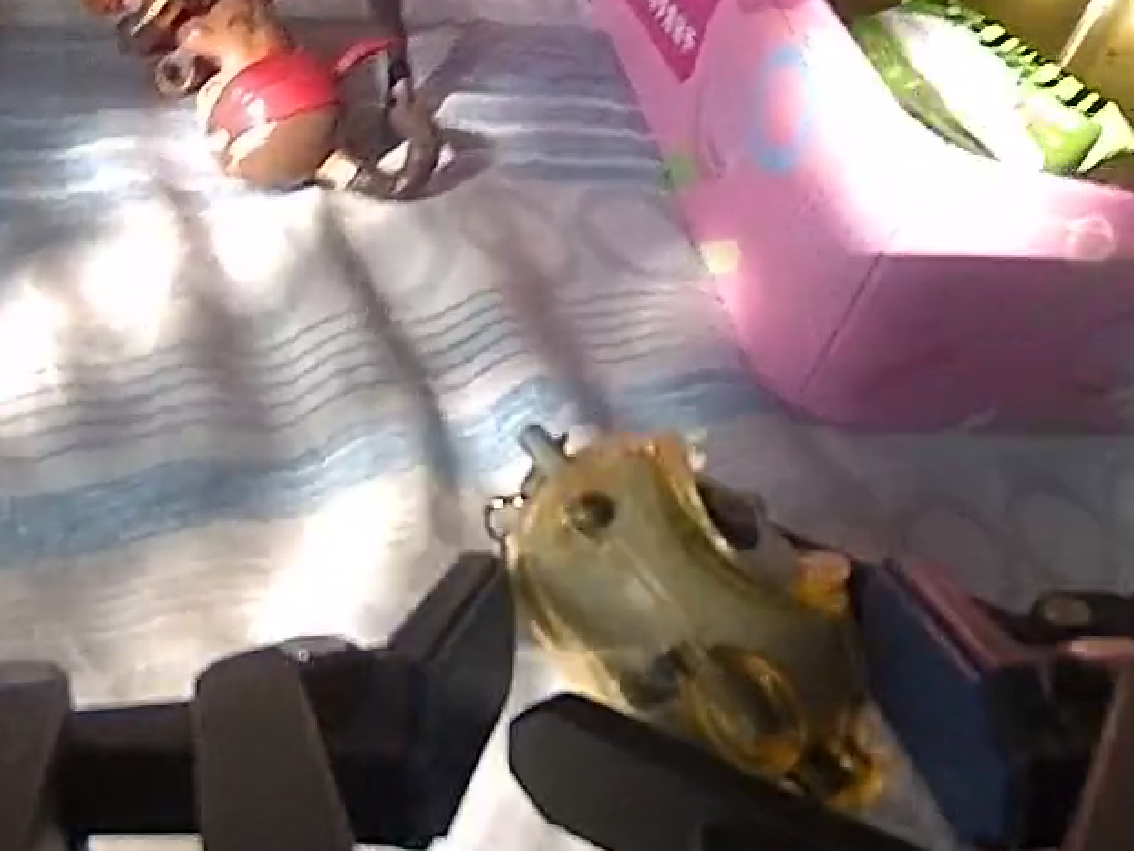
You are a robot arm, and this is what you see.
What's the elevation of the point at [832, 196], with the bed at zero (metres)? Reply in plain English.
Relative to the bed, the height of the point at [832, 196] is 0.043 metres.

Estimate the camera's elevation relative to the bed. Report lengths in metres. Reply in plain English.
The lens's height over the bed is 0.178 metres.

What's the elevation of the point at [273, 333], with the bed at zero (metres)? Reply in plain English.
Measured up from the bed, the point at [273, 333] is at 0.000 metres.

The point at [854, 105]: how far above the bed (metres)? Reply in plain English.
Measured up from the bed, the point at [854, 105] is at 0.061 metres.

